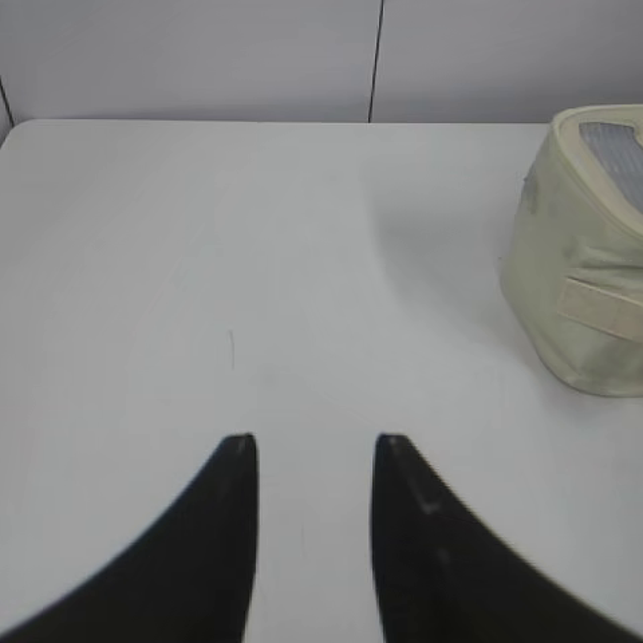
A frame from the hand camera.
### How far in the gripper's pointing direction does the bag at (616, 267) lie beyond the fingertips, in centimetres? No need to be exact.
26 centimetres

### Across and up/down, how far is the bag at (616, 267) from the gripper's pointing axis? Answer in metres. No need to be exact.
right 0.17 metres, down 0.04 metres

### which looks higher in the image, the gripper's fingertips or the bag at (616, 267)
the bag at (616, 267)

